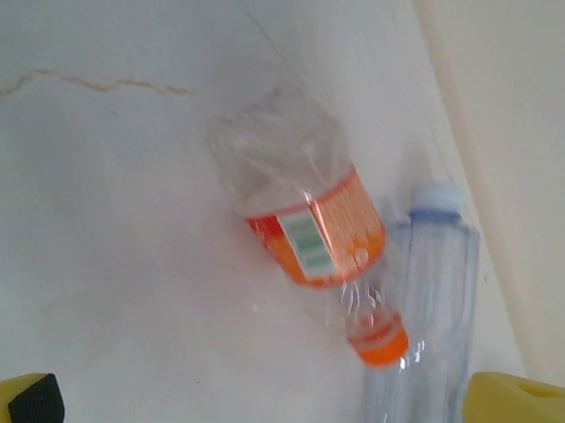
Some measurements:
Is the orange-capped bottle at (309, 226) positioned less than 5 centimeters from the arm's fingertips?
Nope
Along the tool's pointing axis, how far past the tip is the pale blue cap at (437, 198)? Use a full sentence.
Ignoring sideways offset, the pale blue cap at (437, 198) is ahead of the fingertips along the approach axis by 17.2 centimeters.
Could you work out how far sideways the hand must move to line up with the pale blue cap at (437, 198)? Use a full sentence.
Centering the tool tip on the pale blue cap at (437, 198) calls for a sideways translation of 11.3 centimeters right.
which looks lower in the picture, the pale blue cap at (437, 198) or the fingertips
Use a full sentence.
The fingertips are lower in the picture.
